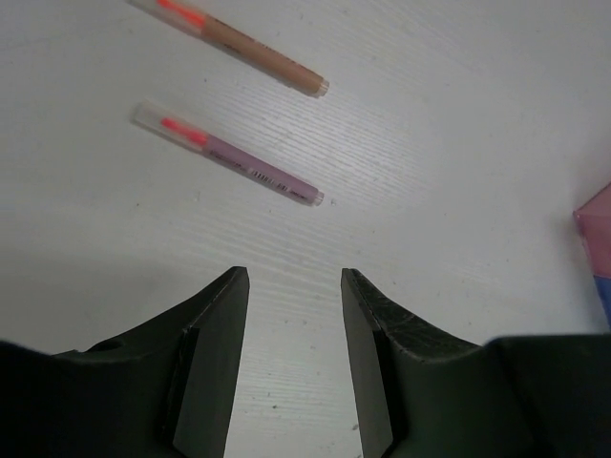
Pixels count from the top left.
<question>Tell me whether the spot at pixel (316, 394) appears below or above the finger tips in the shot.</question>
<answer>In the shot, the spot at pixel (316, 394) is below the finger tips.</answer>
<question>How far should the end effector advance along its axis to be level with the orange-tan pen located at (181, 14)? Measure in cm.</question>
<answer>The orange-tan pen located at (181, 14) is 14.2cm ahead.</answer>
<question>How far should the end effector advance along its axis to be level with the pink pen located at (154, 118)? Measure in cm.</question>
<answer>The pink pen located at (154, 118) is 10.1cm ahead.</answer>
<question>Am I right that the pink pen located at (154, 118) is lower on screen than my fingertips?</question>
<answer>No.</answer>
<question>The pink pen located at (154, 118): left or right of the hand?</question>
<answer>Left, as far as I can tell.</answer>
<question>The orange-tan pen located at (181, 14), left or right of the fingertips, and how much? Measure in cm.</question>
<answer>About 6.3cm left, I think.</answer>
